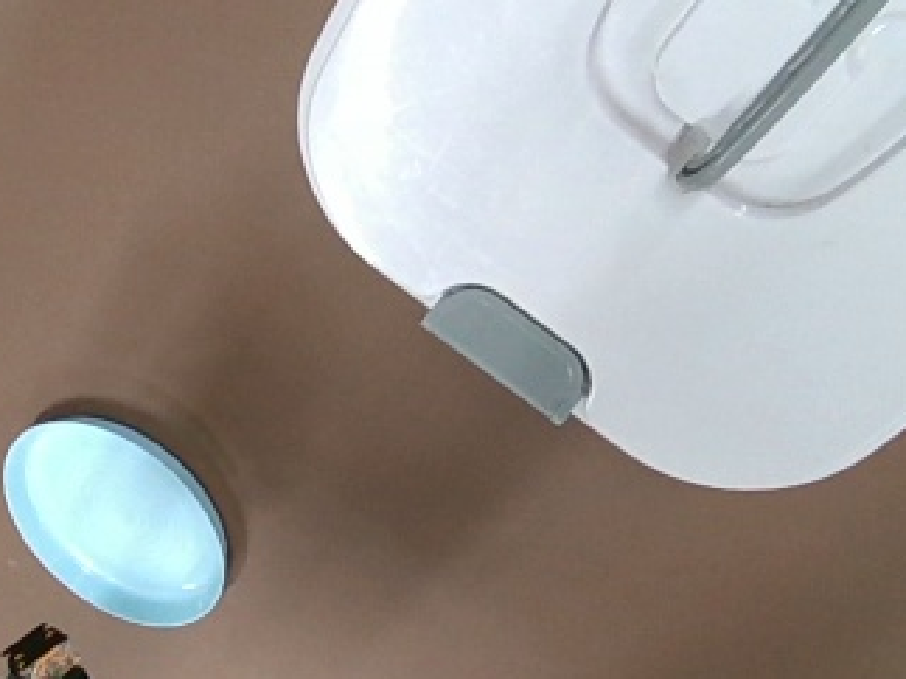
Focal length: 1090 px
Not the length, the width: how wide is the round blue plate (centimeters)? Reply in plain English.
Somewhere near 17.8 centimetres.
